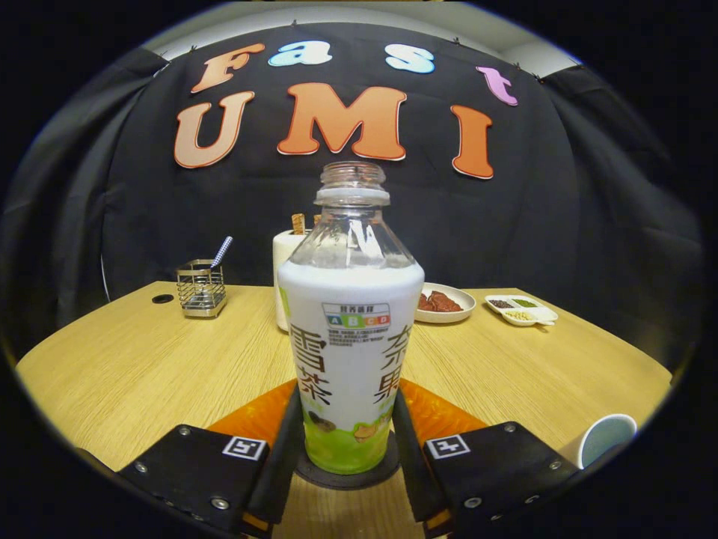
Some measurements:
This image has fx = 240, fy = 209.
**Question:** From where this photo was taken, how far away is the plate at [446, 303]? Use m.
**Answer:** 0.449

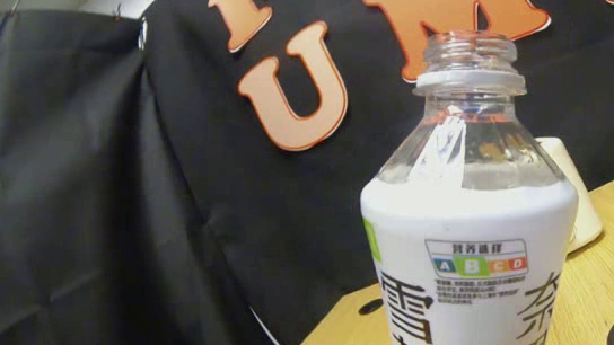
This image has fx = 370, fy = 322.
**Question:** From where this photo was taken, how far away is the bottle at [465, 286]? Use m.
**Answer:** 0.072

